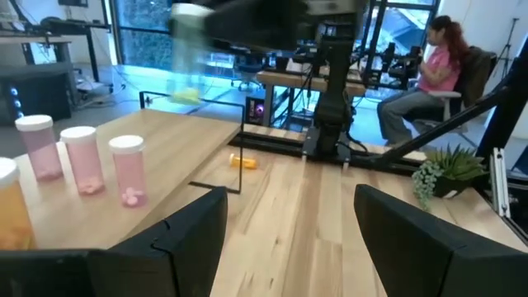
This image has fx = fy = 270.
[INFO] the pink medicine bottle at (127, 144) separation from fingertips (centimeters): 17.6
